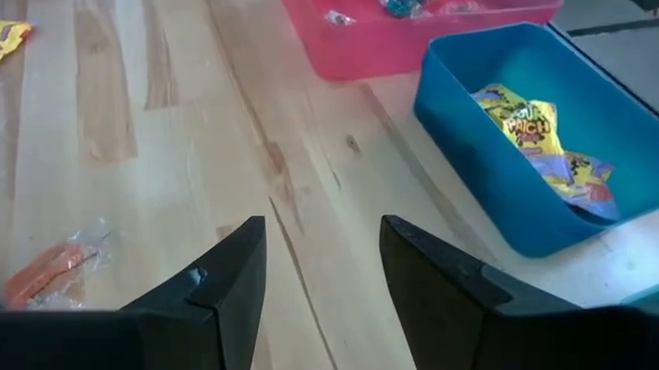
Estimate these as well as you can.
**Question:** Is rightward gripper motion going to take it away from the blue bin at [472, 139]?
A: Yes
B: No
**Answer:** B

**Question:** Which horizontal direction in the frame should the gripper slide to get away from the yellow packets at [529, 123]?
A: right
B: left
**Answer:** B

